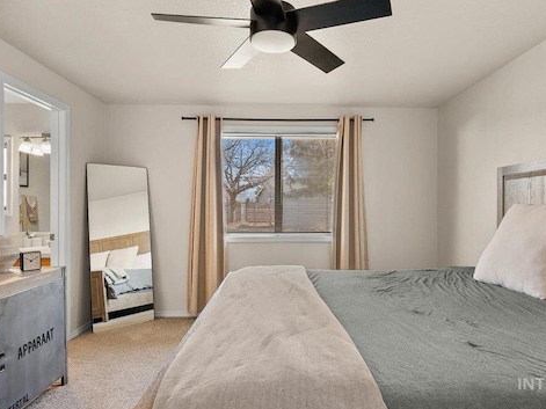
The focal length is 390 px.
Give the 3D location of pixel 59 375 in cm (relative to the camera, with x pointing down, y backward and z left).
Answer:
(120, -280, 148)

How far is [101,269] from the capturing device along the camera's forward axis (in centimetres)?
412

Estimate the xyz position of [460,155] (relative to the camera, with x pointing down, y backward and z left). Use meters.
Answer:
(-0.51, -3.97, -1.96)

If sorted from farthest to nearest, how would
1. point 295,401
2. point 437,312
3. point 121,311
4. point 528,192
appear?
point 121,311
point 528,192
point 437,312
point 295,401

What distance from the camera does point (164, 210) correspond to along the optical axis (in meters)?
4.58

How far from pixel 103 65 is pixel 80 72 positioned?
0.34 m

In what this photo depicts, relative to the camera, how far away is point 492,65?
313cm

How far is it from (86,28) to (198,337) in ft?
7.42

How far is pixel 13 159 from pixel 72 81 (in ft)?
5.40

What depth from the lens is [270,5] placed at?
1.77 m

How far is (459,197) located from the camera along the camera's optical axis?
400 cm

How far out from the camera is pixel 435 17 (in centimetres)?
236

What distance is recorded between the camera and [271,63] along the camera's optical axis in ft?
10.5

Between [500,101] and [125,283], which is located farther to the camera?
[125,283]

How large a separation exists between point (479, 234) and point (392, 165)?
1323 mm

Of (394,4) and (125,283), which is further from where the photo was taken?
(125,283)

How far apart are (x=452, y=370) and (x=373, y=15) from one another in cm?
147

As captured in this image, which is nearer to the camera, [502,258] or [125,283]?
[502,258]

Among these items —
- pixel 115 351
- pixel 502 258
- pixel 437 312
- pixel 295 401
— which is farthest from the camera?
pixel 115 351

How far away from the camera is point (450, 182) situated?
4223 millimetres

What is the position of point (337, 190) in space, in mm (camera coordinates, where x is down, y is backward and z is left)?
(-162, -4485, -757)

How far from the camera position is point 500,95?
3202mm

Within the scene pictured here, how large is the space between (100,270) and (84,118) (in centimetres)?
157
